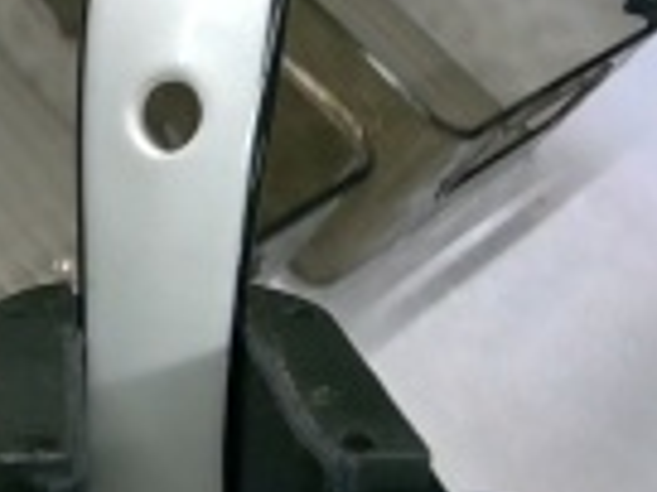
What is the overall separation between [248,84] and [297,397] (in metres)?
0.026

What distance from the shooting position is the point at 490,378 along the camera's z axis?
0.358m

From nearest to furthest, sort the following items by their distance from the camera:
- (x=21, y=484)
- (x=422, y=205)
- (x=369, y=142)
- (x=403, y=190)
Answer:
(x=21, y=484) < (x=369, y=142) < (x=403, y=190) < (x=422, y=205)

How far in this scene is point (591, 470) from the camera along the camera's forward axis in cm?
35.6

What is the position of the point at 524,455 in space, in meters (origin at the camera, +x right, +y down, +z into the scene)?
(0.058, 0.065, 0.346)

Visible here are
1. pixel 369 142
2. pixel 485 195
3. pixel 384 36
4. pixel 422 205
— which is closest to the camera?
pixel 369 142

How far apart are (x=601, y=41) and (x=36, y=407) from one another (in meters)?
0.365

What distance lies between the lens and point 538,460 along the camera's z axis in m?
0.348

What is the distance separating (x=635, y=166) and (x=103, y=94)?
0.404m

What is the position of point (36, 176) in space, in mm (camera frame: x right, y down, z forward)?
(-89, -22, 311)

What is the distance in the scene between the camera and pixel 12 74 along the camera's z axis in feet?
1.086

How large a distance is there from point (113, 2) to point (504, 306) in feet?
1.004

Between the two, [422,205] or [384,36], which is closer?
[422,205]

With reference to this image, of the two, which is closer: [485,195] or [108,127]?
[108,127]

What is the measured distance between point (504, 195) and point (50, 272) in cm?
18.8

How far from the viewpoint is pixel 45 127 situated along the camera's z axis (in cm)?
32.4

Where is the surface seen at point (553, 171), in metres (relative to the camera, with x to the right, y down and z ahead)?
(0.082, -0.028, 0.440)

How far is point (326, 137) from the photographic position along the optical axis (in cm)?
27.1

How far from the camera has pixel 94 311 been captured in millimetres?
88

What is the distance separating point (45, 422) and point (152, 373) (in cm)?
1.5

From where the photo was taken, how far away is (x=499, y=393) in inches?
14.02

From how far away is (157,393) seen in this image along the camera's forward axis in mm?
88

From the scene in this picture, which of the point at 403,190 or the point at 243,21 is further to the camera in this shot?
the point at 403,190
